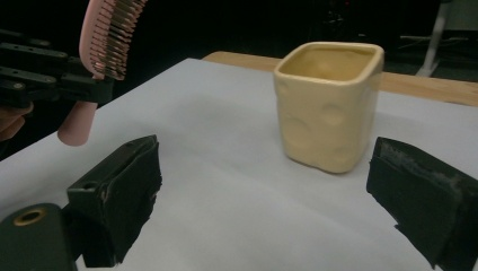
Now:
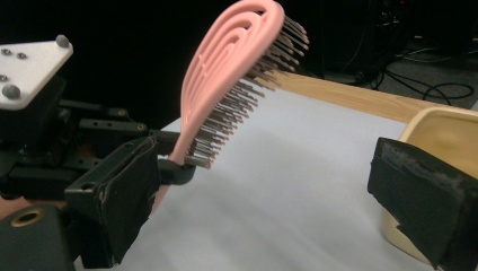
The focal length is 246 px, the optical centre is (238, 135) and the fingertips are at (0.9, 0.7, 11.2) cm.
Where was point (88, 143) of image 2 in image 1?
[8, 63]
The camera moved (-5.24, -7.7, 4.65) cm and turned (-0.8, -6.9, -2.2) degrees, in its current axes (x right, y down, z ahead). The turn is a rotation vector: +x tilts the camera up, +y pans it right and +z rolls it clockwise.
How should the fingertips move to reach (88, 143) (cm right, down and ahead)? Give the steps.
Match in image 1: (8, 63)
Lens distortion: small
With the camera's turn undone = (8, 63) rotated by (0.8, 6.9, 2.2) degrees = (60, 59)
Parallax in y = 59 - 143 = -84 px
Pixels from centre = 59 - 135 = -76 px
Depth = (focal length * move down - pixels from centre * move ahead) / parallax = (246 * (-7.7) - (-76) * 4.65) / (-84) = (-1894.2 - (-353.4)) / (-84) = -1540.8 / (-84) = 18.3 cm
Right of the camera ~ -11.3 cm
Down from the camera ~ 0.7 cm
Offset = (right, down, depth) - fingertips = (-11.3, 0.7, 18.3) - (0.9, 0.7, 11.2) = (-12.2, 0.0, 7.1) cm
Is that point where the fingertips would close? no
